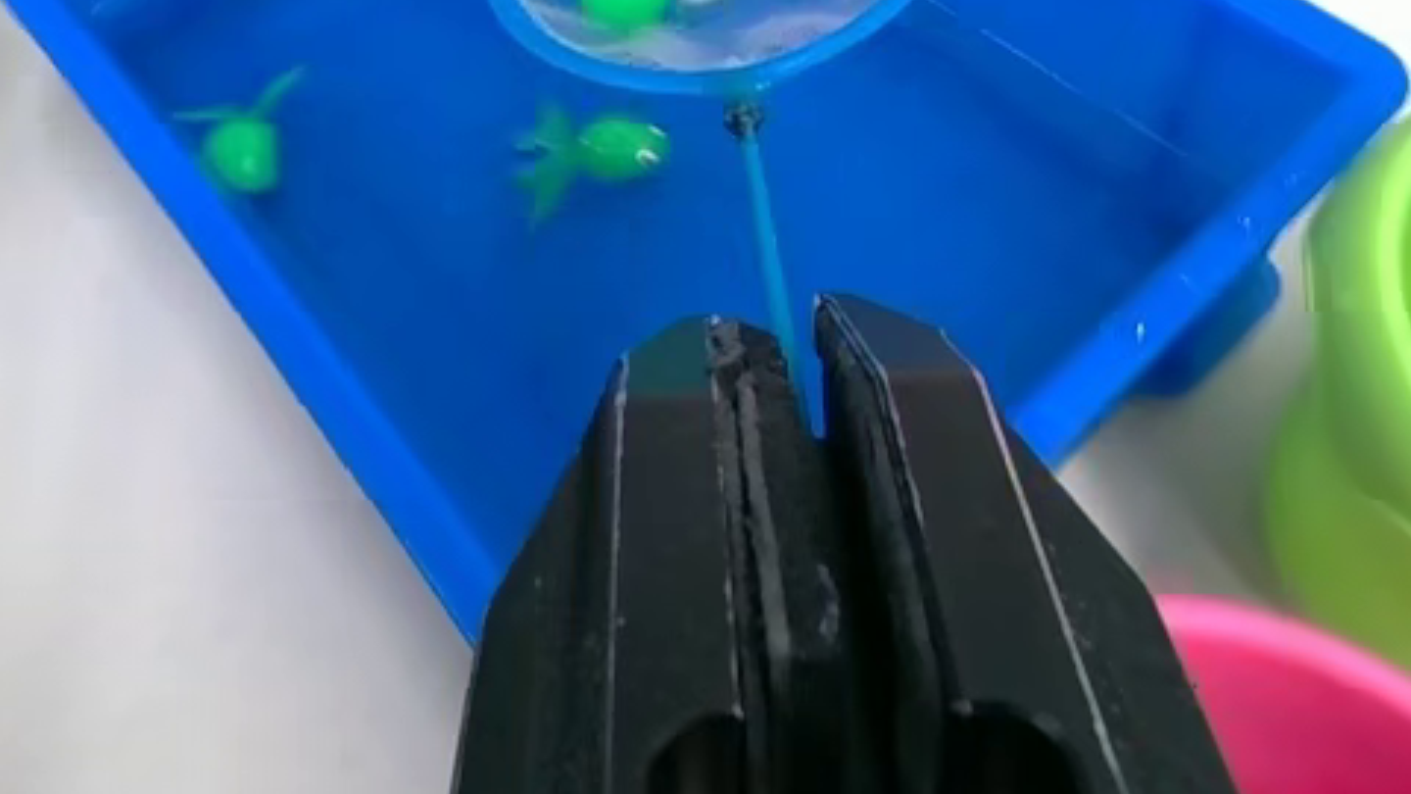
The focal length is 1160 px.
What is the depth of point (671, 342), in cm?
8.0
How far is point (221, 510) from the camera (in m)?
0.257
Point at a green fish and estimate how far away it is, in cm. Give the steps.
Location: (615, 148)
Edges: (518, 176), (641, 121)
Apparent span = sqrt((641 - 518)**2 + (176 - 121)**2) = 135 px
True span ~ 3.4 cm
Depth = focal length * true span / apparent span = 1160 * 3.4 / 135 = 29.2 cm
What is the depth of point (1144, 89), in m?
0.258
